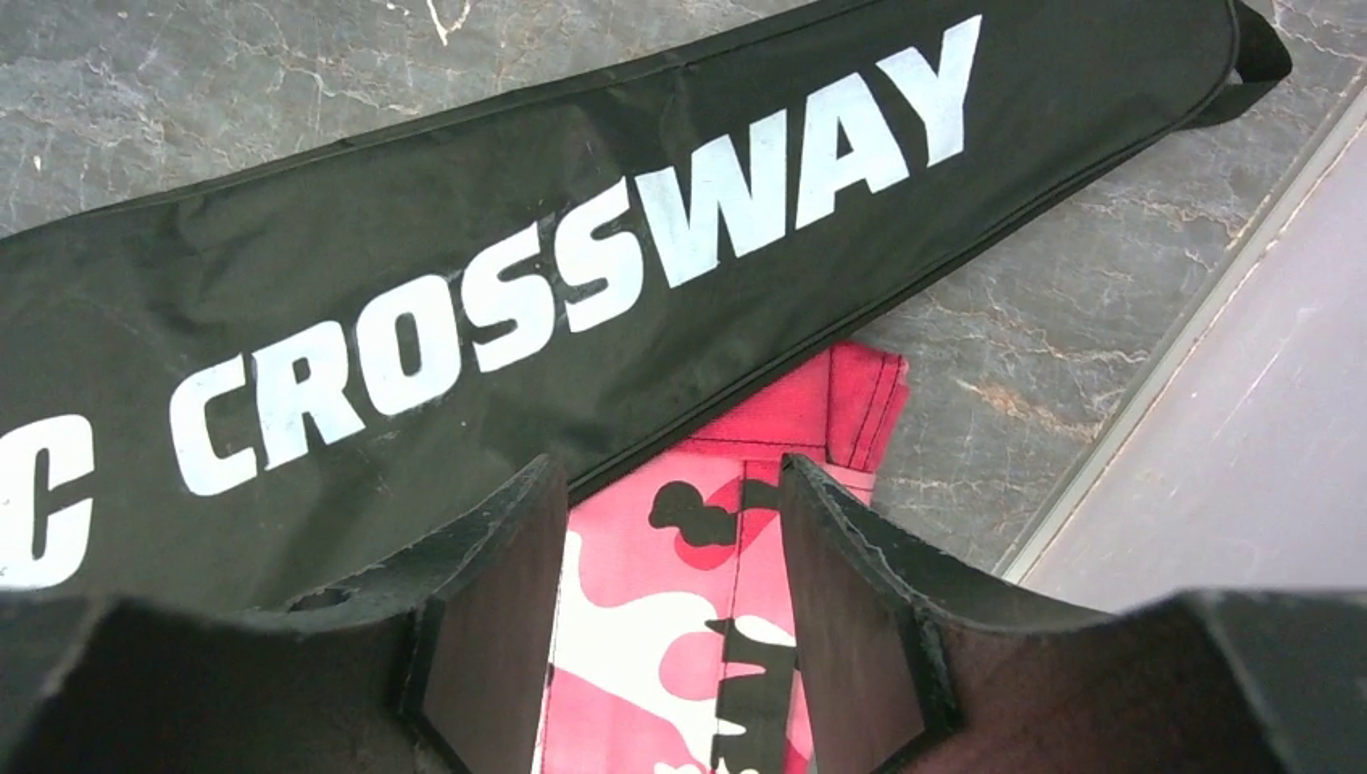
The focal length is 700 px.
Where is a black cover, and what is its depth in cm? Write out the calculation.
Position in the image: (429, 305)
Edge pixels: (576, 78), (679, 435)
Size in the image = √((679 - 576)² + (435 - 78)²) = 372 px
Actual size ≈ 16.0 cm
Depth = focal length × actual size / size in the image = 700 × 16.0 / 372 = 30.1 cm
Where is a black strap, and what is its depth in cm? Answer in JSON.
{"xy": [1264, 57], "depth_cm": 29.1}
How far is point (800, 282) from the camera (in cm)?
28.0
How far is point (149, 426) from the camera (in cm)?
28.6
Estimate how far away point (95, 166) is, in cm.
30.4
